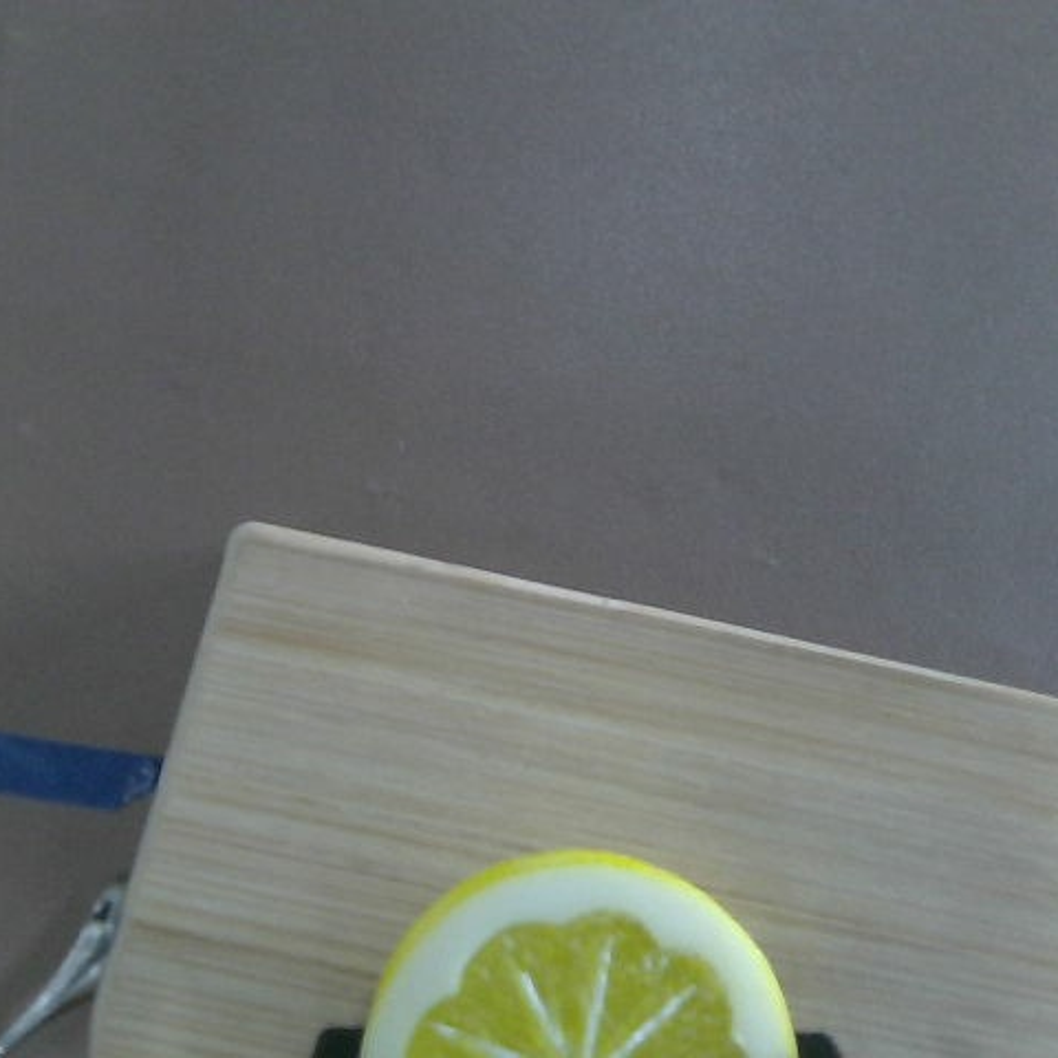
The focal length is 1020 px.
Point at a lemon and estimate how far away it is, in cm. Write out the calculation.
Position in the image: (560, 953)
Edges: (395, 954), (761, 954)
Span in pixels = 761 − 395 = 366 px
Actual span ≈ 4.5 cm
Distance from the camera = focal length × actual span / span in pixels = 1020 × 4.5 / 366 = 12.5 cm
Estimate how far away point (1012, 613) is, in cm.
19.4
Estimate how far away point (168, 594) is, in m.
0.188
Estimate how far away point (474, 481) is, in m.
0.195
